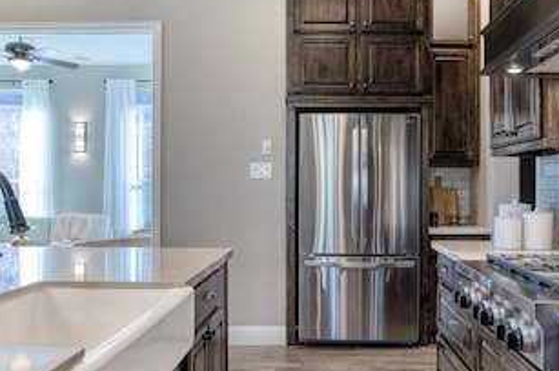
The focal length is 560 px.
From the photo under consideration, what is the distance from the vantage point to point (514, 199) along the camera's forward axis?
3.83 m

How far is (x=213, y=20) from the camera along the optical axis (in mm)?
4171

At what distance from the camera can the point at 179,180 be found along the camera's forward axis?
165 inches

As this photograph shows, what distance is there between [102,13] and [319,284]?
2.56 meters

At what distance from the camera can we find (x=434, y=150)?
13.8ft

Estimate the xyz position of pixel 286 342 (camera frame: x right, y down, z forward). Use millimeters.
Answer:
(65, 1148, 4061)

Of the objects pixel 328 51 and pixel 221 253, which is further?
pixel 328 51

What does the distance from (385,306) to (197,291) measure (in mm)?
2256

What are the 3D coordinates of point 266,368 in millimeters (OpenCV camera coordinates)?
(-71, 1174, 3585)

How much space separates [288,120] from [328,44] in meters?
0.62

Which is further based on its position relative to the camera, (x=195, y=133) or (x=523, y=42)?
(x=195, y=133)

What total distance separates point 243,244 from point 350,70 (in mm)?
1493

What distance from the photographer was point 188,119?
419 cm

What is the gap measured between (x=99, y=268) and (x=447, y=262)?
5.56ft

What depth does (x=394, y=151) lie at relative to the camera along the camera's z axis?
3.91m

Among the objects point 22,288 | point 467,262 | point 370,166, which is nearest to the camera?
point 22,288

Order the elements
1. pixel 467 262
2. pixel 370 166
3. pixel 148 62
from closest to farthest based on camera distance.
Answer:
pixel 467 262 < pixel 370 166 < pixel 148 62

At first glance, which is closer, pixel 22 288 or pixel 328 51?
pixel 22 288

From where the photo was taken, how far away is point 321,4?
13.2ft

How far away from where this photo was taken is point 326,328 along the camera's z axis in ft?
13.0

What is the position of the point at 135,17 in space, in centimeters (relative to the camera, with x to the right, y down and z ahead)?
(-105, -124, 422)

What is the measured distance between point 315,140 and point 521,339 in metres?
2.52

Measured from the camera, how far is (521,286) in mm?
1746
